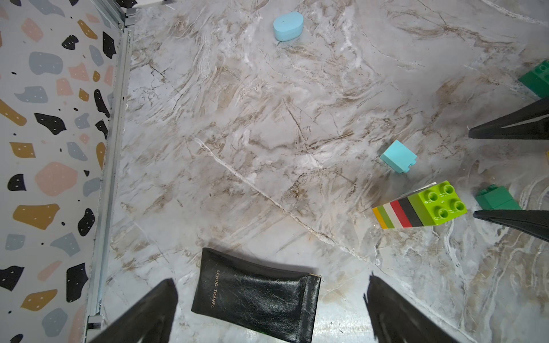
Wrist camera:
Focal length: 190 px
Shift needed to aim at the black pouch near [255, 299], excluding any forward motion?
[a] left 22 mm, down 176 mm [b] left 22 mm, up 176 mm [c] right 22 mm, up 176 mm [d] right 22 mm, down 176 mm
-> a
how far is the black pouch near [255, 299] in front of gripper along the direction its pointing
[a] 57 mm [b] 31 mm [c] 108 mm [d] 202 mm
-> c
